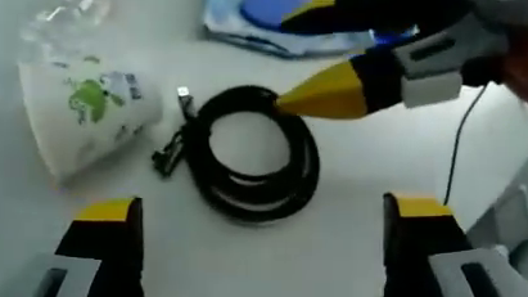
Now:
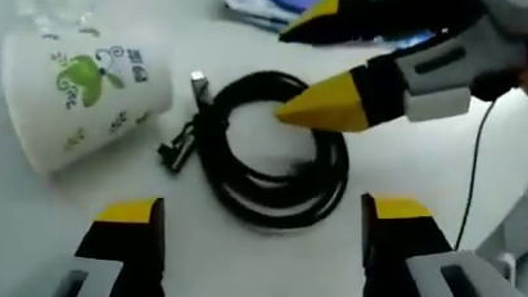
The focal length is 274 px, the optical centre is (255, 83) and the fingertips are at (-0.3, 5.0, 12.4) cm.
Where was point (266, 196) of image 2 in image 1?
[247, 193]
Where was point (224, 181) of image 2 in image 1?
[209, 181]
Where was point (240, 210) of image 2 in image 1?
[225, 206]
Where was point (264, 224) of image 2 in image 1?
[246, 218]
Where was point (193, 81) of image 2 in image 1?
[179, 97]
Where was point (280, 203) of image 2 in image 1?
[260, 200]
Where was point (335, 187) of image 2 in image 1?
[309, 182]
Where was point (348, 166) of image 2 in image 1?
[319, 163]
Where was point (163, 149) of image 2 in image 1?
[156, 156]
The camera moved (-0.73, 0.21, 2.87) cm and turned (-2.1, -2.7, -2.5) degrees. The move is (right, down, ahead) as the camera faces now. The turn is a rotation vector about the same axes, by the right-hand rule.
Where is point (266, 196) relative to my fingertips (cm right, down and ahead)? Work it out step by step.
Match in image 1: (247, 193)
Lens distortion: small
Corrected for the turn = (247, 193) rotated by (2.1, 2.7, 2.5) degrees = (255, 181)
Shift in y = 181 - 196 = -15 px
Pixels from centre = 181 - 83 = 98 px
Depth = (focal length * move down - pixels from centre * move ahead) / shift = (274 * 0.21 - 98 * 2.87) / (-15) = (57.54 - 281.26) / (-15) = -223.72 / (-15) = 14.9 cm
Right of the camera ~ 0.6 cm
Down from the camera ~ 6.5 cm
From the fingertips = (right, down, depth) - fingertips = (0.6, 6.5, 14.9) - (-0.3, 5.0, 12.4) = (0.9, 1.5, 2.5) cm
Between the fingers? no
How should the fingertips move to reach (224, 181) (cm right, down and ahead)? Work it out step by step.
Match in image 1: (209, 181)
Lens distortion: too large to triangulate
Depth ~ 15.2 cm
Right of the camera ~ -1.8 cm
Down from the camera ~ 5.8 cm
From the fingertips = (right, down, depth) - fingertips = (-1.8, 5.8, 15.2) - (-0.3, 5.0, 12.4) = (-1.5, 0.8, 2.8) cm
Between the fingers? no
